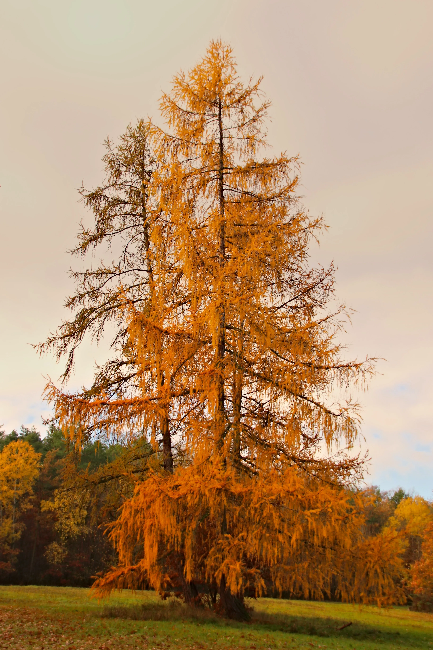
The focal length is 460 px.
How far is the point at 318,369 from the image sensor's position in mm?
8922

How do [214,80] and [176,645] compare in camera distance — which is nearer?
[176,645]

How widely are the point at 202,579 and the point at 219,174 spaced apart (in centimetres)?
868

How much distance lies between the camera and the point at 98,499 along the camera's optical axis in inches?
481

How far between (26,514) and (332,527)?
30620 millimetres

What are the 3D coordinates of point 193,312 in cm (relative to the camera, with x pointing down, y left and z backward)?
(-25, 48, -941)

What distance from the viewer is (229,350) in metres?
9.55

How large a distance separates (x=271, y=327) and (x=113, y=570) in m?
5.87

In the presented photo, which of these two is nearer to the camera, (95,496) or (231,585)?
(231,585)

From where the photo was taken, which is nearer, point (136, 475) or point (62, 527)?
point (136, 475)

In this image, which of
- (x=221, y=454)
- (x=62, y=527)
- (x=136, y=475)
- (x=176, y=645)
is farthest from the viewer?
(x=62, y=527)

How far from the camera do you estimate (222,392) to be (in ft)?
30.4

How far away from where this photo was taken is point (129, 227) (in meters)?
12.4

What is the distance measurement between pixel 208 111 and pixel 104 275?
189 inches

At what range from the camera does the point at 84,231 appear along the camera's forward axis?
12.6 metres

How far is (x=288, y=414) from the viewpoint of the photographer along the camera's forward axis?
8844mm

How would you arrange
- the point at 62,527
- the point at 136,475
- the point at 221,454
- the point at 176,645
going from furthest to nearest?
the point at 62,527 → the point at 136,475 → the point at 221,454 → the point at 176,645

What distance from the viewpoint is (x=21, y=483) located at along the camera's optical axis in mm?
28750

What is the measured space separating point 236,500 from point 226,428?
1570 millimetres

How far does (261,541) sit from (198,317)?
421 cm

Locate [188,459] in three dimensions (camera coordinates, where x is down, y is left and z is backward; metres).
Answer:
(3.28, 0.69, -11.16)

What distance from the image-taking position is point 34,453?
28828 mm

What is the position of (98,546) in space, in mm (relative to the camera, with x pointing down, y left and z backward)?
(15939, 8505, -32750)
